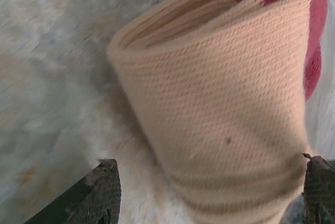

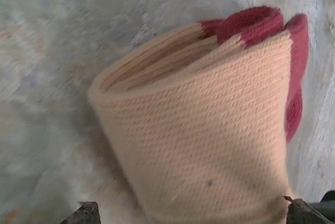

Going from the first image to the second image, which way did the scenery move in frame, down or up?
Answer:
down
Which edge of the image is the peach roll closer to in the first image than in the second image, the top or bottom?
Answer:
top
